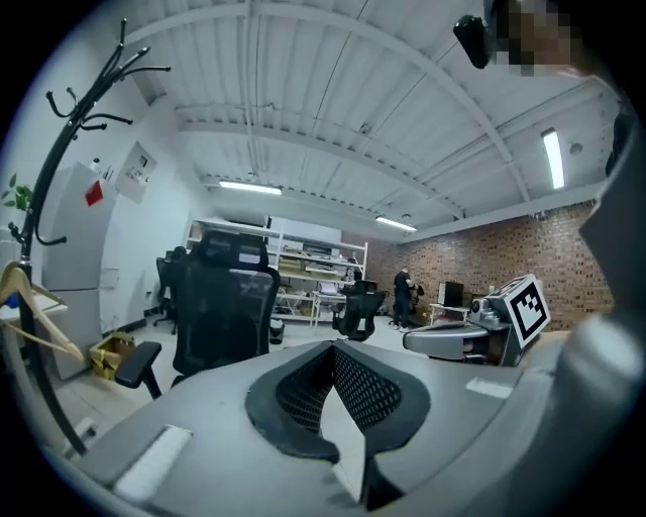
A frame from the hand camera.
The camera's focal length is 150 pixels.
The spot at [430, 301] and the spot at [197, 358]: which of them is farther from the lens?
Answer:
the spot at [430, 301]
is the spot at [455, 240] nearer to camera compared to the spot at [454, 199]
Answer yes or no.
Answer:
no
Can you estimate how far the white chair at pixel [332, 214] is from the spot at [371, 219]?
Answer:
I can't find the white chair in this picture.
